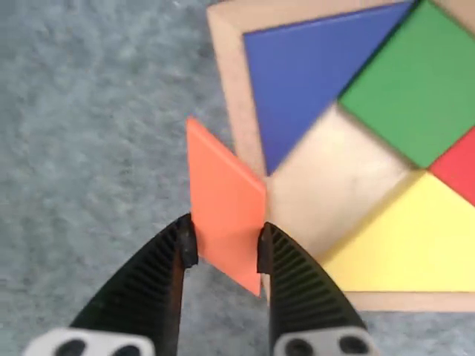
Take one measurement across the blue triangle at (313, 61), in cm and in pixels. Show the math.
Physical span ≈ 3.2 cm
Edges: (274, 27), (345, 89)
Span in pixels = sqrt((345 - 274)^2 + (89 - 27)^2) = 94 px
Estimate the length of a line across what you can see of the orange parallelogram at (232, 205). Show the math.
Physical span ≈ 3.0 cm
Edges: (190, 208), (266, 204)
Span in pixels = sqrt((266 - 190)^2 + (208 - 204)^2) = 76 px
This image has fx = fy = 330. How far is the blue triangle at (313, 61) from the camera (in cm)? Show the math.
Distance = focal length * physical span / span in pixels = 330 * 3.2 / 94 = 11.2 cm
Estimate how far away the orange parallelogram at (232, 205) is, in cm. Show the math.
Distance = focal length * physical span / span in pixels = 330 * 3.0 / 76 = 13.0 cm
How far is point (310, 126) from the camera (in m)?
0.12
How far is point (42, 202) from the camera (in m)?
0.16
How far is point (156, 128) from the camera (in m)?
0.14
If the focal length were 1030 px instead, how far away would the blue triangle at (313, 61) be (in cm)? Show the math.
Distance = focal length * physical span / span in pixels = 1030 * 3.2 / 94 = 35.1 cm
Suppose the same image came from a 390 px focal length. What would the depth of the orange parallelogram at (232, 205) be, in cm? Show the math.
Distance = focal length * physical span / span in pixels = 390 * 3.0 / 76 = 15.4 cm
